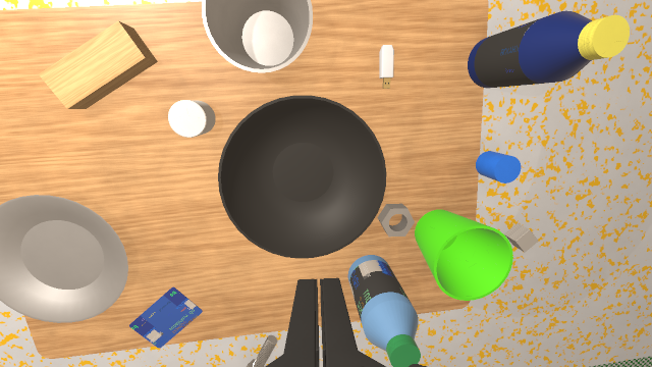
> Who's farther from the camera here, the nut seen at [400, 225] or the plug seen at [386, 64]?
The nut is further.
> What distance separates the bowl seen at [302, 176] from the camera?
I'd estimate 38.9 cm.
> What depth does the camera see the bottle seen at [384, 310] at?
The camera is 32.4 cm from the bottle seen at [384, 310].
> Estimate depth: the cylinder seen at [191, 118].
32.6 cm, roughly.
